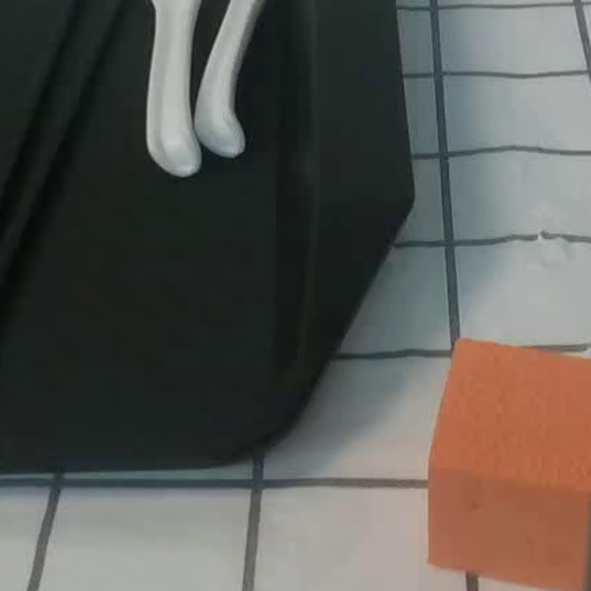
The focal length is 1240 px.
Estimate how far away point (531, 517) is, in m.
0.25
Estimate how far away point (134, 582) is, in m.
0.28
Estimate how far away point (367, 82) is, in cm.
35.1
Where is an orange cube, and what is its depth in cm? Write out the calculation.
Location: (523, 455)
Opposite edges: (497, 580), (541, 349)
Size in the image = √((541 − 497)² + (580 − 349)²) = 235 px
Real size ≈ 5.0 cm
Depth = focal length × real size ÷ size in the image = 1240 × 5.0 ÷ 235 = 26.4 cm
